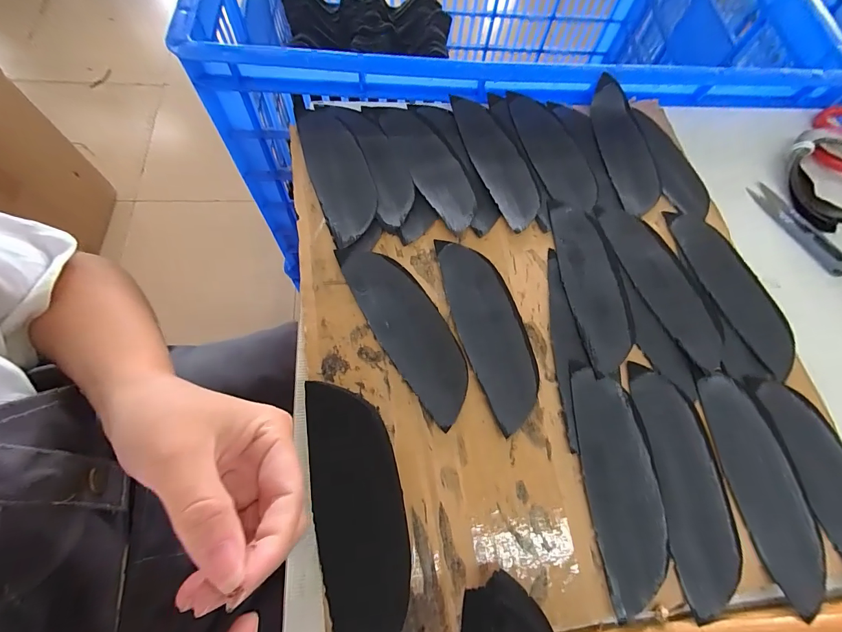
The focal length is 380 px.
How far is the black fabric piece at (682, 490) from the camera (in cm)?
24.9
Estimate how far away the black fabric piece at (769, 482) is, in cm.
24.7
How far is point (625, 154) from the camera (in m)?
0.332
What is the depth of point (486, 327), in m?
0.277
